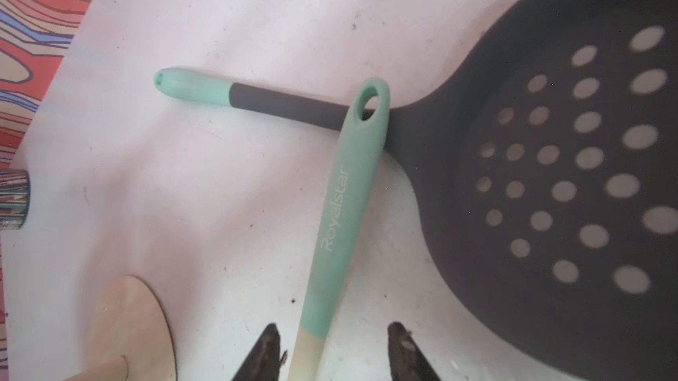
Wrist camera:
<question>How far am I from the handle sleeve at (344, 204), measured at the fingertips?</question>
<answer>0.048m</answer>
